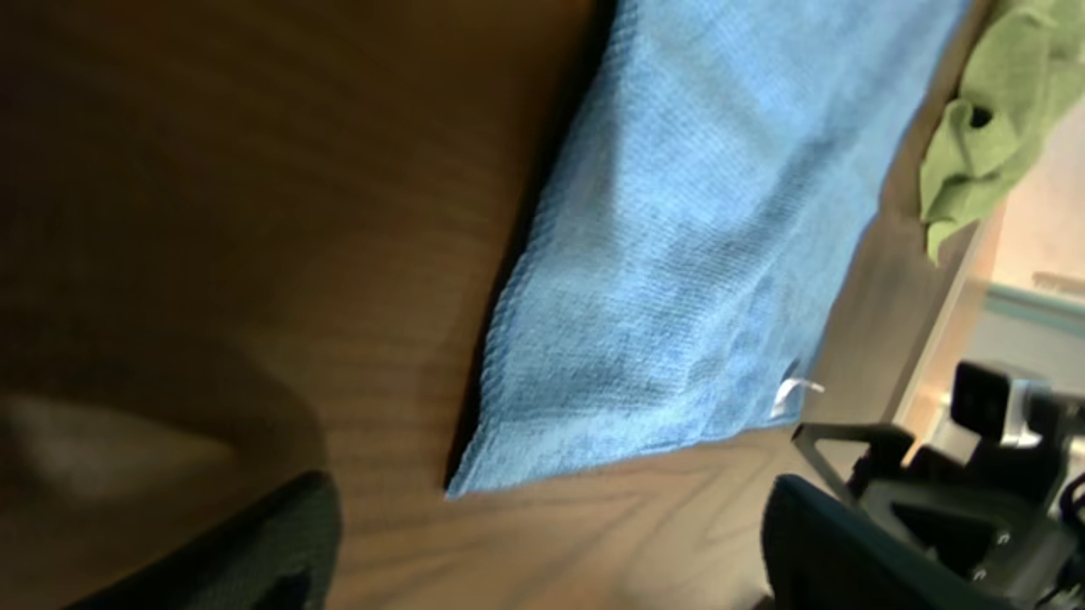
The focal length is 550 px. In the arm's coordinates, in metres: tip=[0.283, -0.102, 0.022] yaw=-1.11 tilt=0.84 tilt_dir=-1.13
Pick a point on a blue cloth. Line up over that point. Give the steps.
Blue cloth: pixel (709, 202)
Going straight down, the gripper lands at: (414, 413)
Offset right in the image ~ 0.105 m
Offset up in the image ~ 0.026 m
Image right, in the arm's axes = (cos(yaw), sin(yaw)) = (cos(-1.11), sin(-1.11)) = (0.445, -0.896)
Image up, in the arm's axes = (-sin(yaw), cos(yaw)) = (0.896, 0.445)
Move = offset right * image right + offset up * image up = 0.105 * (0.445, -0.896) + 0.026 * (0.896, 0.445) = (0.070, -0.083) m
New position = tip + move = (0.283, -0.102) + (0.070, -0.083) = (0.353, -0.185) m
Distance to move = sqrt(0.070**2 + (-0.083)**2) = 0.109 m
Lined up to begin with (within 0.02 m)? 0.109 >= 0.02, so no
